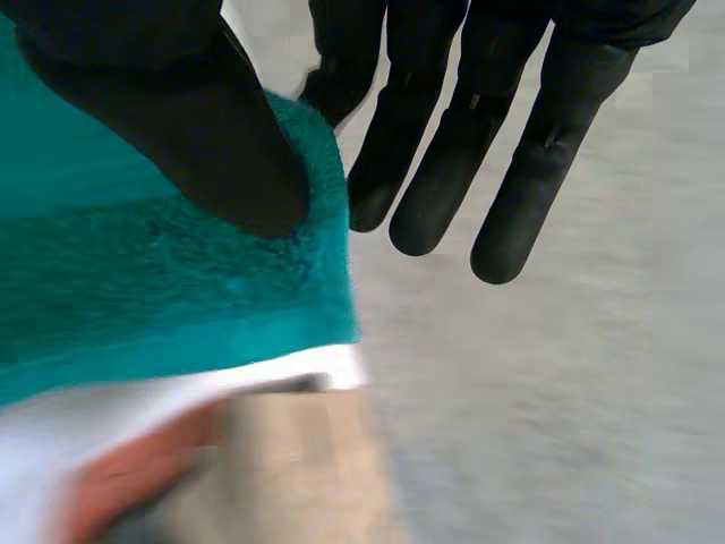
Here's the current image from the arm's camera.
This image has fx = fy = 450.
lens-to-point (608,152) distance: 489 mm.
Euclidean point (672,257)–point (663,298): 47 mm.
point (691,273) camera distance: 481 mm.
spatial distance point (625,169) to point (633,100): 72 mm.
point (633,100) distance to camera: 472 mm.
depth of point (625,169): 486 mm.
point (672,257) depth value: 485 mm.
